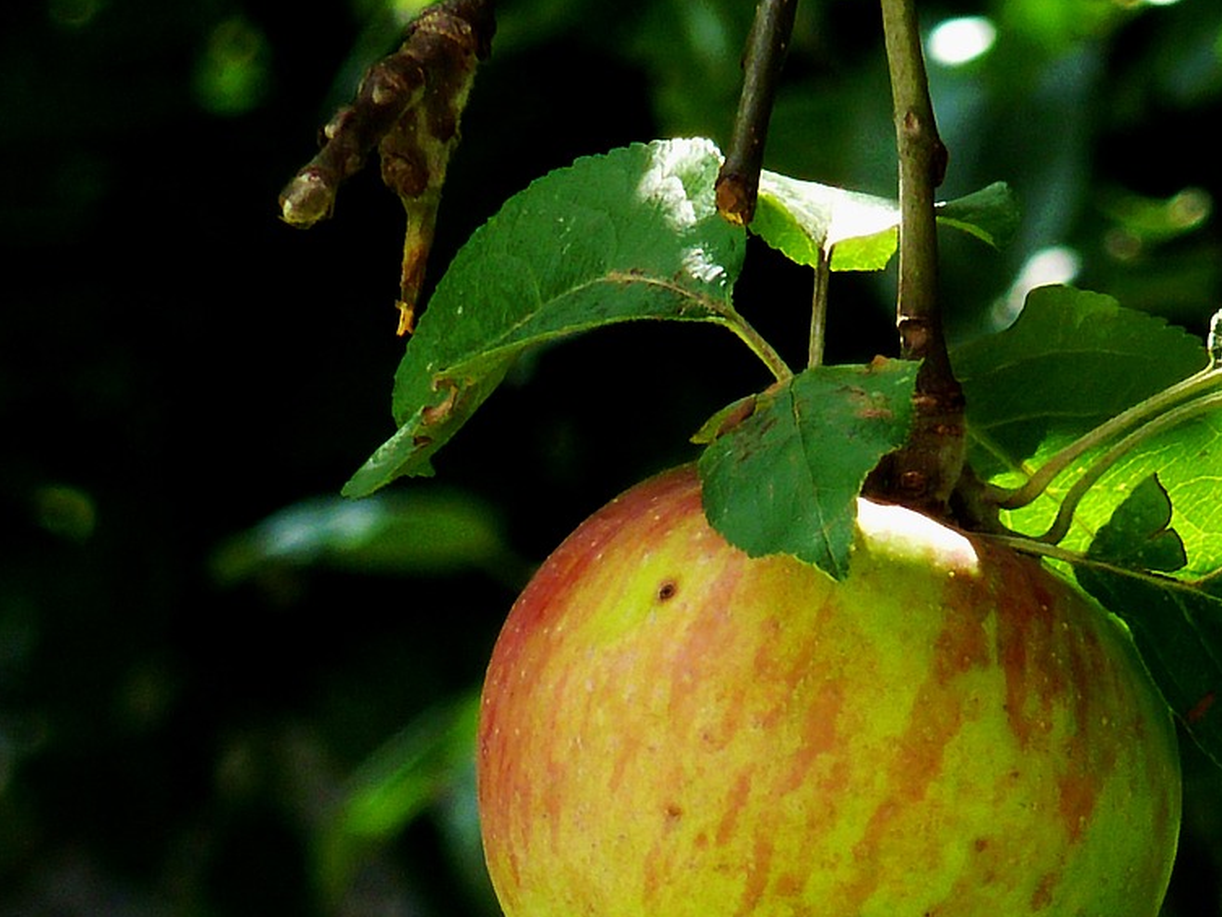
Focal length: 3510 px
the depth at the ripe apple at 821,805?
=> 14.7 in
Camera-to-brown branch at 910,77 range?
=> 14.5 in
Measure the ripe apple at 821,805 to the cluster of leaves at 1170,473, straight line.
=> 2.4 in
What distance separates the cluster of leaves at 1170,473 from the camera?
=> 15.9 in
